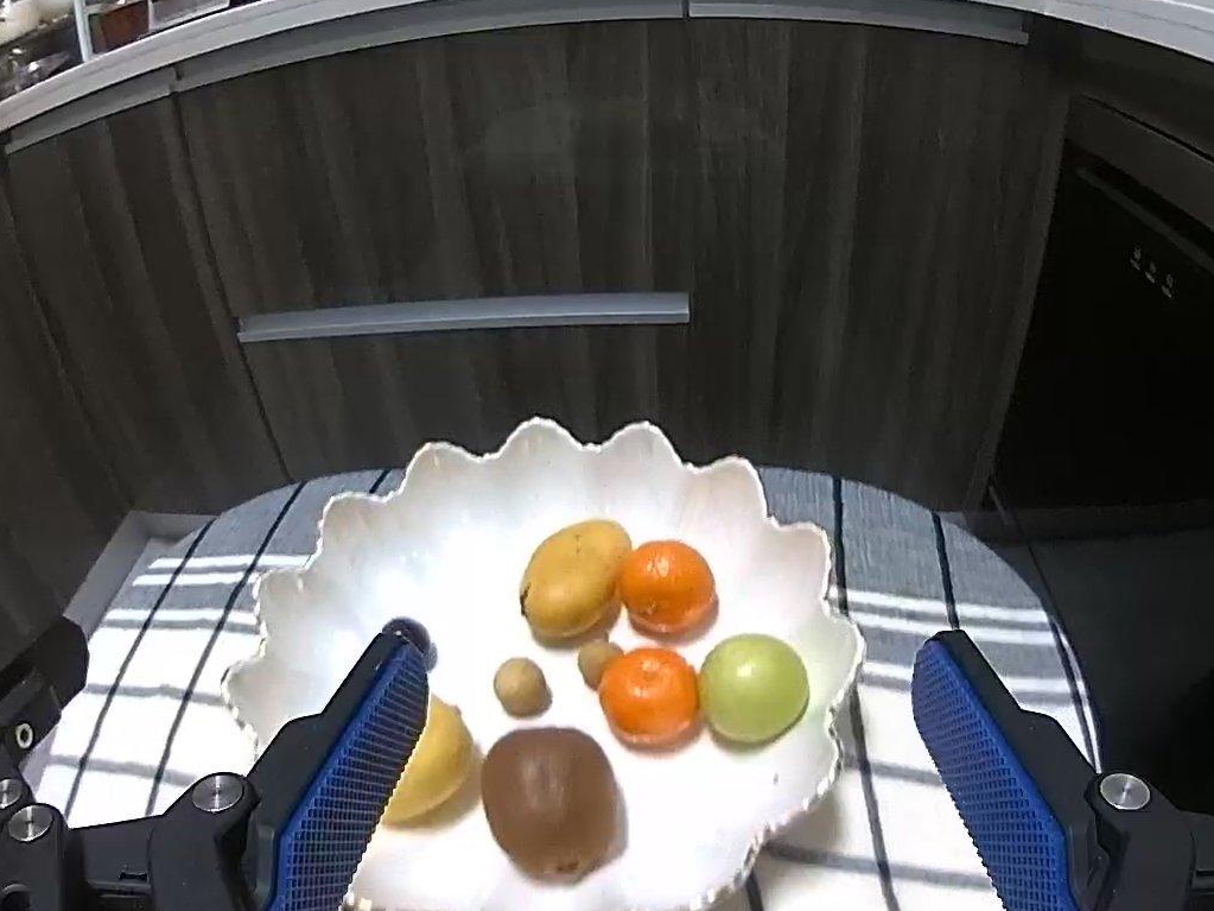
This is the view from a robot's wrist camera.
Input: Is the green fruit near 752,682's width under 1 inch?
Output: No.
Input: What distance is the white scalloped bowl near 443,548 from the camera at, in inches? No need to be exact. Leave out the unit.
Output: 16
